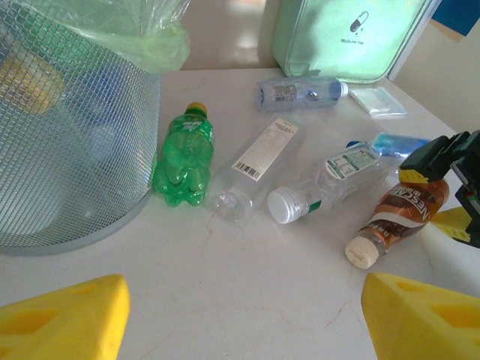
Which side of the frame, left or right, holds the brown shrink-wrapped bottle located at [397, 214]?
right
Would moving the gripper rightward in the image take it from the lobed green bottle located at [181, 154] toward the brown shrink-wrapped bottle located at [397, 214]?
yes
If the lobed green bottle located at [181, 154] were moved across to the opposite side of the gripper, which way would it go in the image, left or right?
right
